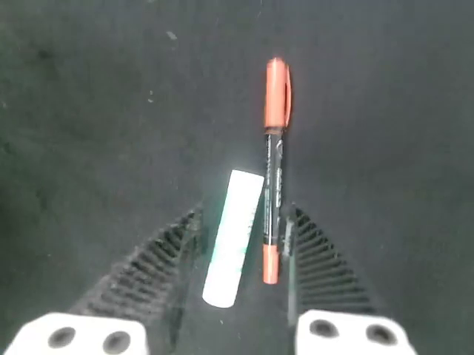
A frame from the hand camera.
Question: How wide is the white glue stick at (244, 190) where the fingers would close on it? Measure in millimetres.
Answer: ~20 millimeters

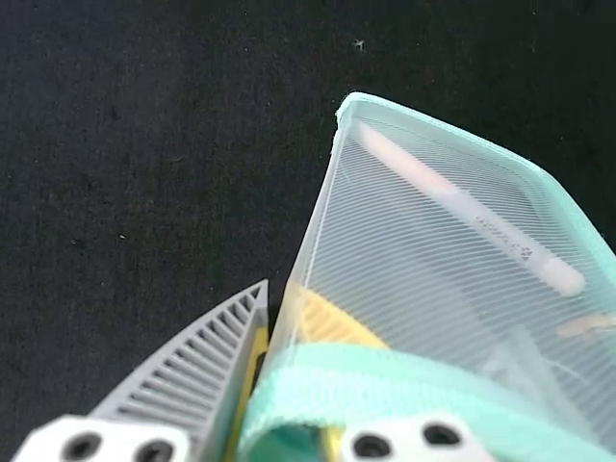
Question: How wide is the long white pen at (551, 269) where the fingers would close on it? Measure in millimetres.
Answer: ~12 millimeters

